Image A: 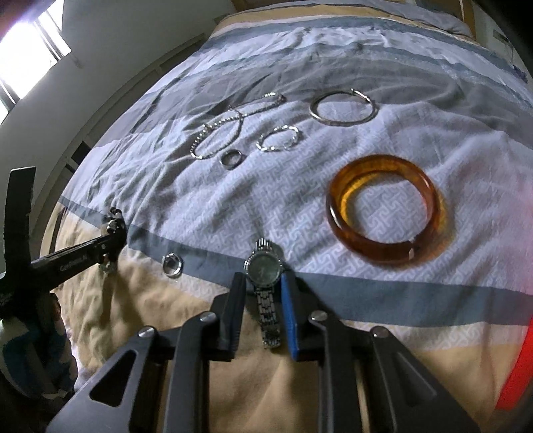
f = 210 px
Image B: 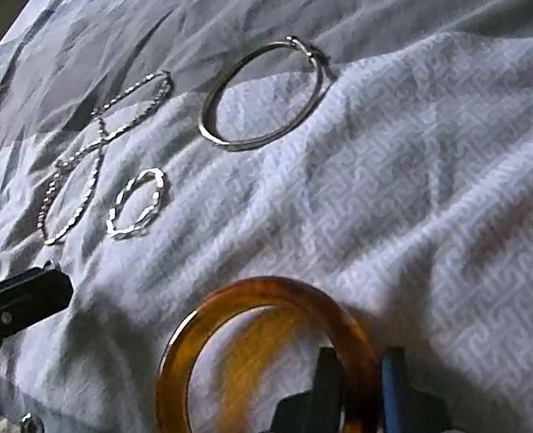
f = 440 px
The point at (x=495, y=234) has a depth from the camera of 12.1cm.
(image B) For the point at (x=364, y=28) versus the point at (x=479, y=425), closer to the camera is the point at (x=479, y=425).
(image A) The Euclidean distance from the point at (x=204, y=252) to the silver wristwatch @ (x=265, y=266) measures 5.4cm.
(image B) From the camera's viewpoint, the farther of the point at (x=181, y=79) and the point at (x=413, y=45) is the point at (x=181, y=79).
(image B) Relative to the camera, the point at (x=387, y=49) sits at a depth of 17.9cm.
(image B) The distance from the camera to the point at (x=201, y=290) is 16.7cm.
